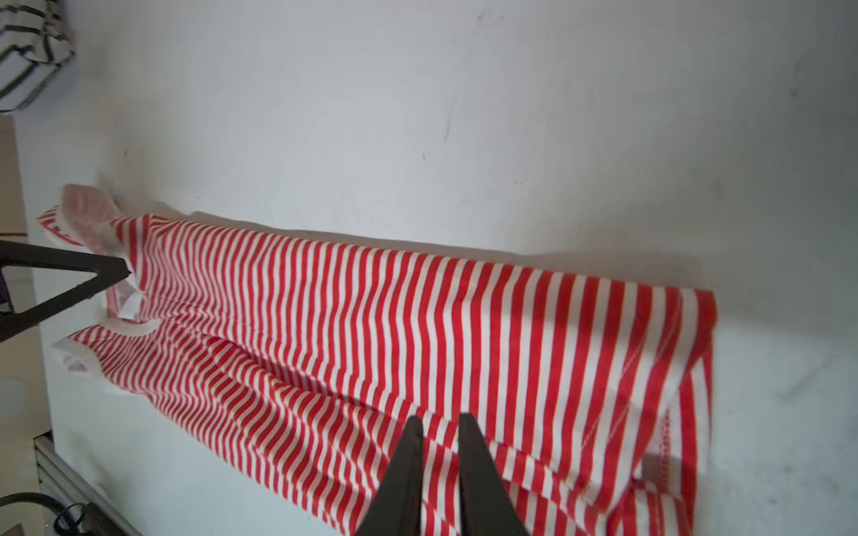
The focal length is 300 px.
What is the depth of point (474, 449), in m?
0.08
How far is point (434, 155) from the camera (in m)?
0.16
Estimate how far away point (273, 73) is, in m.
0.20
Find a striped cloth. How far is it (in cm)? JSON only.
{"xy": [308, 341], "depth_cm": 20.1}
